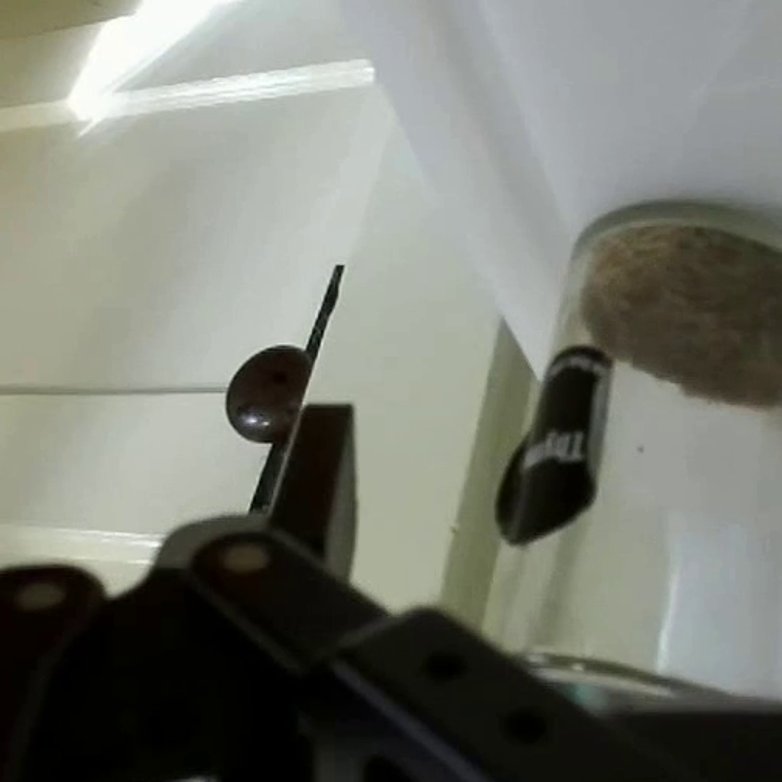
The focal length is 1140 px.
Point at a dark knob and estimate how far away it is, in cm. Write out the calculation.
Position in the image: (266, 391)
Opposite edges: (249, 440), (280, 347)
Size in pixels = √((280 − 249)² + (440 − 347)²) = 98 px
Physical size ≈ 5.4 cm
Depth = focal length × physical size ÷ size in pixels = 1140 × 5.4 ÷ 98 = 62.8 cm
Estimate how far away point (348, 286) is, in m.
0.553
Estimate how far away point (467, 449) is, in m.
0.473
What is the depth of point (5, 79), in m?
1.068
